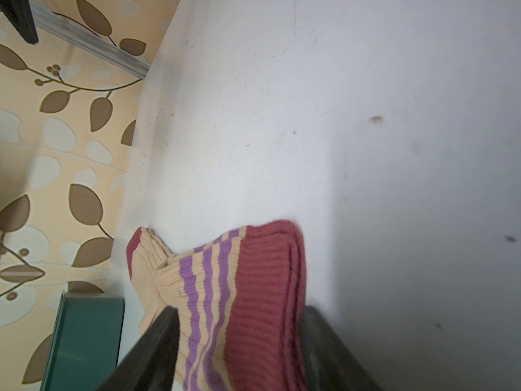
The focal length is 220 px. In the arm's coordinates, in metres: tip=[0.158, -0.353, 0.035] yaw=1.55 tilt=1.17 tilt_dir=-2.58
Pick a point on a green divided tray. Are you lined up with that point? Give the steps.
Green divided tray: pixel (81, 361)
Spot straight below the gripper: (272, 318)
Error right in the picture: about -0.341 m
Error up in the picture: about -0.068 m
Picture right, in the arm's axes = (cos(yaw), sin(yaw)) = (cos(1.55), sin(1.55)) = (0.021, 1.000)
Picture up, in the arm's axes = (-sin(yaw), cos(yaw)) = (-1.000, 0.021)
Move = error right * picture right + error up * picture up = -0.341 * (0.021, 1.000) + (-0.068) * (-1.000, 0.021) = (0.061, -0.342) m
New position = tip + move = (0.158, -0.353) + (0.061, -0.342) = (0.219, -0.695) m
Distance to move = sqrt(0.061^2 + (-0.342)^2) = 0.347 m
Lined up (within 0.02 m)? 0.347 >= 0.02, so no
